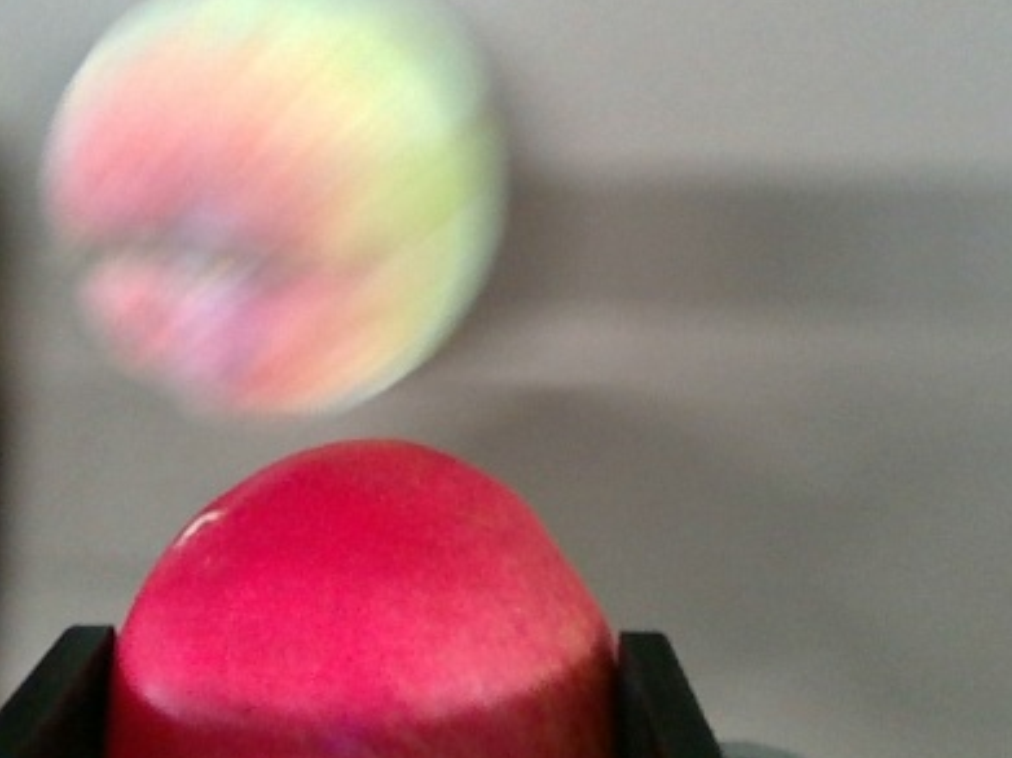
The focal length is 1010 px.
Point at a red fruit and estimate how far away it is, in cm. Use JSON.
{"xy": [363, 723], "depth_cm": 12.1}
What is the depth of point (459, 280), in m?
0.183
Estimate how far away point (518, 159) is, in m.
0.222
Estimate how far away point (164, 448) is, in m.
0.247
